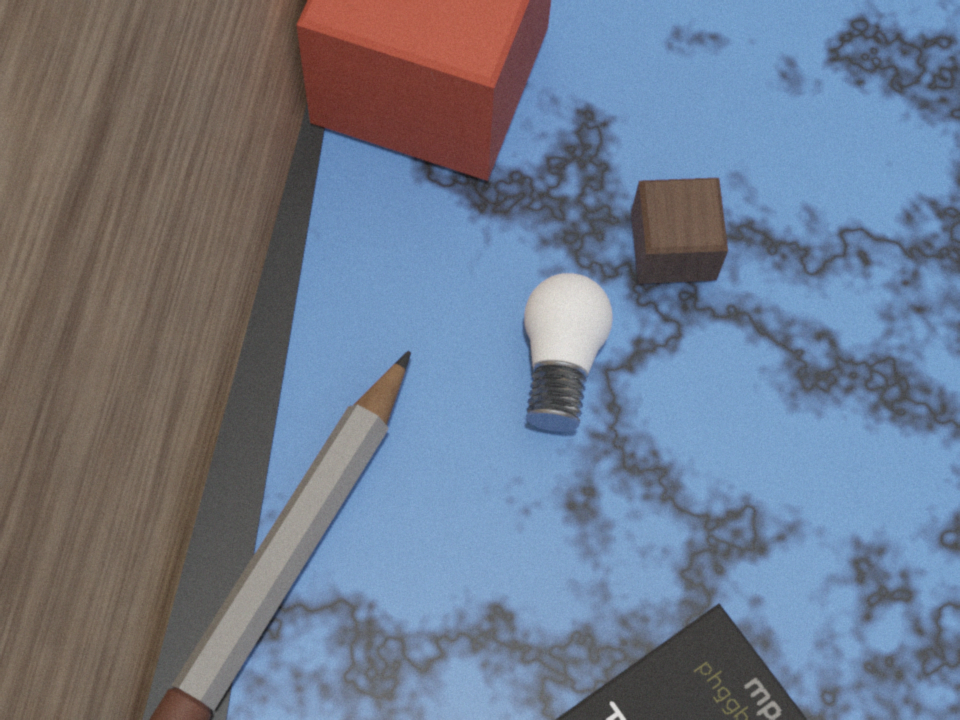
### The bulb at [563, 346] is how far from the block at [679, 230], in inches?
1.5

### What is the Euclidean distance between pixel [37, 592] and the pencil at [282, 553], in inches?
3.9

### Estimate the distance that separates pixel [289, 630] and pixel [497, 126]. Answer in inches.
4.7

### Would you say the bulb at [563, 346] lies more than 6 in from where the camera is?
Yes.

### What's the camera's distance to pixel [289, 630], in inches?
13.5

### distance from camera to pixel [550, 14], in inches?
15.7

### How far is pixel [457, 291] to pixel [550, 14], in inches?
3.0

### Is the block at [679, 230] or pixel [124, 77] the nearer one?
pixel [124, 77]

